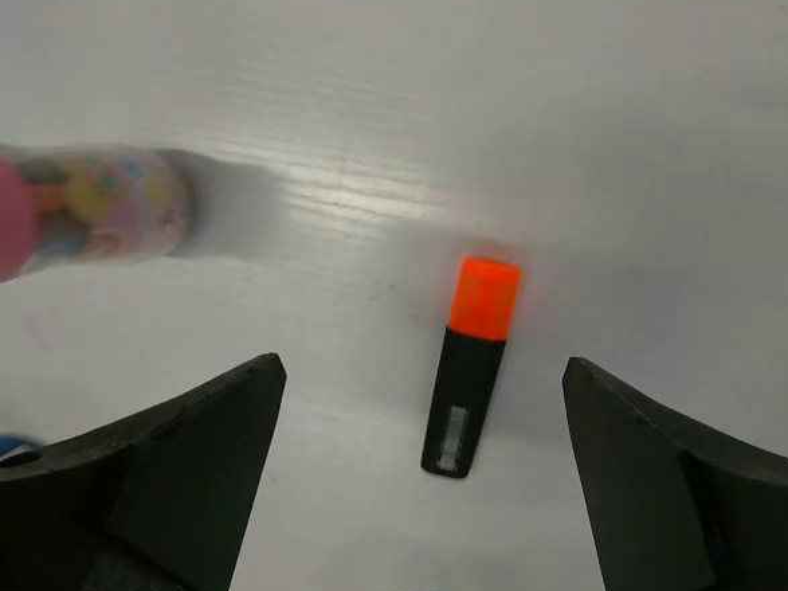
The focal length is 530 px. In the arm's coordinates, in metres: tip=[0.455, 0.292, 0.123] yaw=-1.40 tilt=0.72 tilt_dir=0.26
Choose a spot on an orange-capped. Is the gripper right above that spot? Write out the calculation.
Orange-capped: at (481, 313)
Going straight down, the gripper lands at: (446, 312)
Gap right in the picture ~ 0.015 m
Gap up in the picture ~ 0.001 m
Picture right, in the arm's axes = (cos(yaw), sin(yaw)) = (cos(-1.40), sin(-1.40)) = (0.170, -0.985)
Picture up, in the arm's axes = (-sin(yaw), cos(yaw)) = (0.985, 0.170)
Move = gap right * picture right + gap up * picture up = 0.015 * (0.170, -0.985) + 0.001 * (0.985, 0.170) = (0.004, -0.015) m
Goal = tip + move = (0.455, 0.292) + (0.004, -0.015) = (0.459, 0.277) m
Length of the move = sqrt(0.004**2 + (-0.015)**2) = 0.016 m
Lined up (within 0.02 m)? 0.016 < 0.02, so yes
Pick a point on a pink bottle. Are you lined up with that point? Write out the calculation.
Pink bottle: at (75, 204)
Going straight down, the gripper lands at: (446, 312)
Gap right in the picture ~ -0.113 m
Gap up in the picture ~ 0.047 m
Picture right, in the arm's axes = (cos(yaw), sin(yaw)) = (cos(-1.40), sin(-1.40)) = (0.170, -0.985)
Picture up, in the arm's axes = (-sin(yaw), cos(yaw)) = (0.985, 0.170)
Move = gap right * picture right + gap up * picture up = -0.113 * (0.170, -0.985) + 0.047 * (0.985, 0.170) = (0.027, 0.119) m
Goal = tip + move = (0.455, 0.292) + (0.027, 0.119) = (0.482, 0.411) m
Length of the move = sqrt(0.027**2 + 0.119**2) = 0.122 m
Lined up (within 0.02 m)? 0.122 >= 0.02, so no
